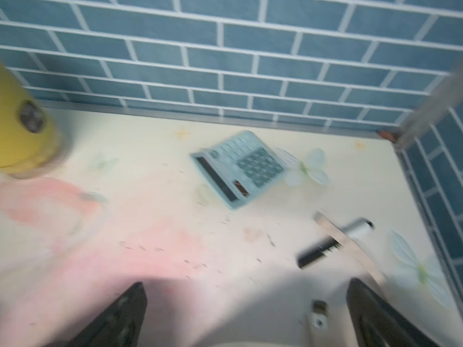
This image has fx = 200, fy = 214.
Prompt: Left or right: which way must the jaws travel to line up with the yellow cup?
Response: left

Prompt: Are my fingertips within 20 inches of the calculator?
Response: Yes

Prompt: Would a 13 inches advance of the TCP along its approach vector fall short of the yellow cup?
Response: No

